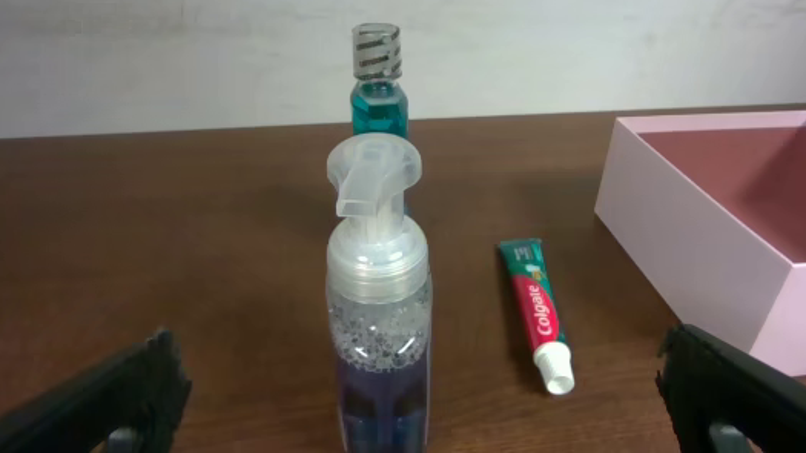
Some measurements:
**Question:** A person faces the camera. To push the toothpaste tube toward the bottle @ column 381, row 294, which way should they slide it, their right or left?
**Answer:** right

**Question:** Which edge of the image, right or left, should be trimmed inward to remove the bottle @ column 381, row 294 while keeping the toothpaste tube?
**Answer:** left

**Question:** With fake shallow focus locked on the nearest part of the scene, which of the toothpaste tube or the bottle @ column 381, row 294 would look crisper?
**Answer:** the bottle

